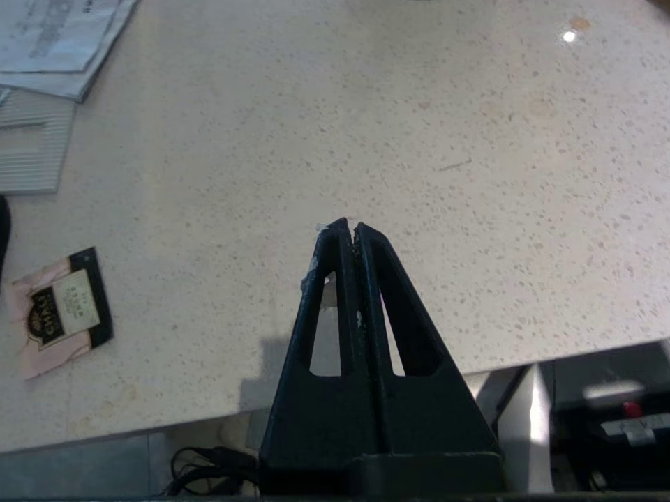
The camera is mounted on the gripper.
**Question:** Tell me if the surface at (537, 56) is nearer to the camera than 0.84 m.
1) Yes 2) No
**Answer:** 1)

**Question:** What's the distance from my viewpoint to the surface at (190, 30)?
1) 0.700 m 2) 0.447 m
**Answer:** 2)

**Question:** Estimate, in the real 3D scene, the distance from the surface at (585, 380) to the surface at (650, 22).
1) 0.693 m 2) 1.097 m
**Answer:** 1)

**Question:** Say which is more distant from the camera: the surface at (650, 22) or the surface at (585, 380).
1) the surface at (585, 380) 2) the surface at (650, 22)
**Answer:** 1)

**Question:** Which is the closer of the two, the surface at (478, 70) or the surface at (142, 115)?
1) the surface at (142, 115) 2) the surface at (478, 70)
**Answer:** 2)

**Question:** I need the actual distance from the surface at (350, 154) to the surface at (142, 115), not the on-screen one.
1) 0.217 m 2) 0.856 m 3) 0.431 m
**Answer:** 1)

**Question:** Judging from the image, how far is the surface at (190, 30) from the surface at (537, 56)?
1) 0.226 m 2) 0.471 m 3) 0.326 m
**Answer:** 3)

**Question:** The surface at (350, 154) is less than 0.2 m from camera, true?
1) Yes 2) No
**Answer:** 2)

